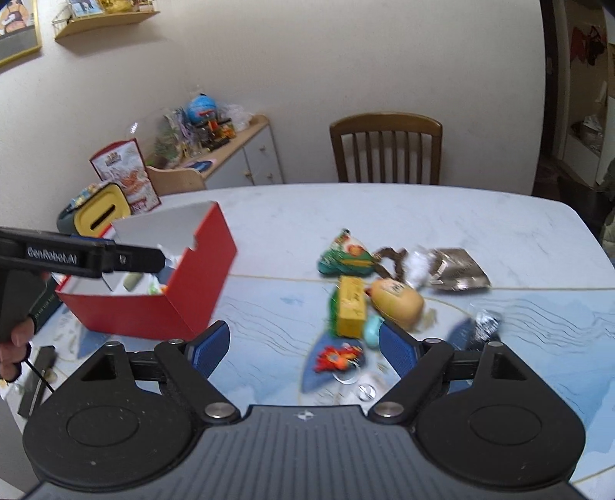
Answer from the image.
Distance of point (218, 262) from the lens? I need it in cm.
44.5 centimetres
In terms of distance to the camera, which is greater: point (87, 334) or point (113, 259)?
point (87, 334)
Which one is less deep in the scene, point (124, 172) or point (232, 364)?
point (232, 364)
Can you tell if point (96, 339) is closer to the camera than point (194, 73)? Reply YES or NO.
YES
What distance separates point (232, 364) from point (218, 262)? I need it in cm.
17.0 centimetres
